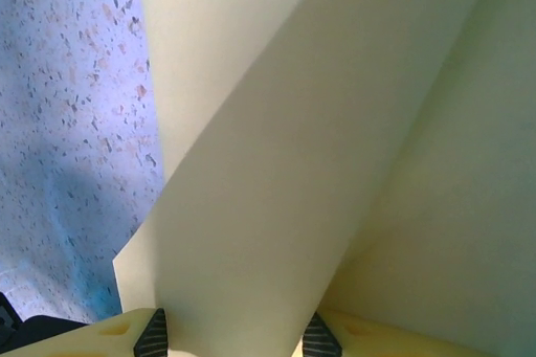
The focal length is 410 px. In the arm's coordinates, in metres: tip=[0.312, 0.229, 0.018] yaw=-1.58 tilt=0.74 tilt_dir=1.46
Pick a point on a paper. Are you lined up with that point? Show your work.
Paper: at (240, 245)
Spot straight below the gripper: (236, 328)
Gap right in the picture ≈ 0.001 m
Gap up in the picture ≈ 0.022 m
Picture right, in the arm's axes = (cos(yaw), sin(yaw)) = (cos(-1.58), sin(-1.58)) = (-0.009, -1.000)
Picture up, in the arm's axes = (-sin(yaw), cos(yaw)) = (1.000, -0.009)
Move = gap right × picture right + gap up × picture up = 0.001 × (-0.009, -1.000) + 0.022 × (1.000, -0.009) = (0.022, -0.001) m
New position = tip + move = (0.312, 0.229) + (0.022, -0.001) = (0.334, 0.228) m
Length of the move = √(0.022² + (-0.001)²) = 0.022 m
Lined up (within 0.02 m)? 0.022 ≥ 0.02, so no
